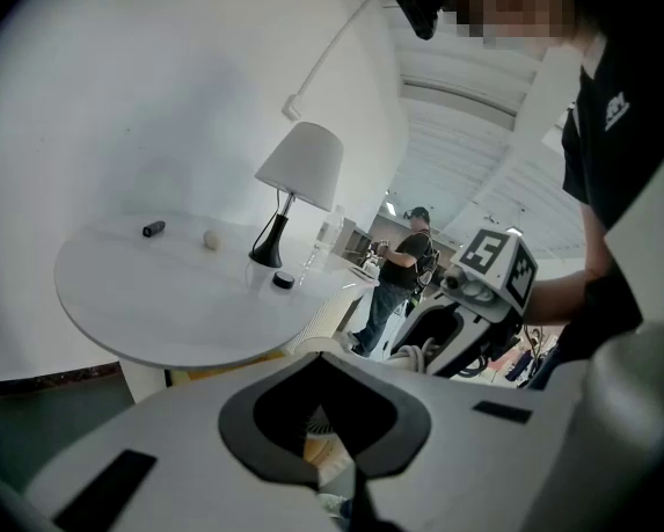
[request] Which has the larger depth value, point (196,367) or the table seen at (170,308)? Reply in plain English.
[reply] From the camera's viewpoint, the farther of point (196,367) and the table seen at (170,308) is the table seen at (170,308).
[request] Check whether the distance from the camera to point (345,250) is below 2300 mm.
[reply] Yes
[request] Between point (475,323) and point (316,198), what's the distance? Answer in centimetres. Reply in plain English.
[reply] From point (475,323) to point (316,198) it is 36.1 cm.
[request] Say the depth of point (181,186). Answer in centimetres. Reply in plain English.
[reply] Looking through the camera, point (181,186) is about 44.9 cm away.
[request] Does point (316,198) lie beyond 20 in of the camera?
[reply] No
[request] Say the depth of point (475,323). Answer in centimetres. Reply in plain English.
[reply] The camera is separated from point (475,323) by 15.7 cm.
